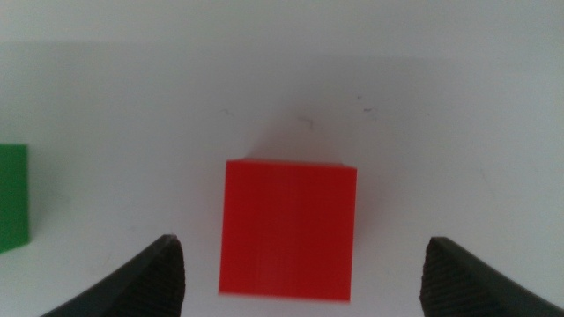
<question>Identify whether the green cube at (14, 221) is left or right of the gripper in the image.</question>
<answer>left</answer>
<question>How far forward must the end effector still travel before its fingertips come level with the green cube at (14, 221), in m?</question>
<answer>0.075</answer>
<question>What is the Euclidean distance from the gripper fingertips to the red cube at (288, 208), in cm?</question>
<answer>3.6</answer>
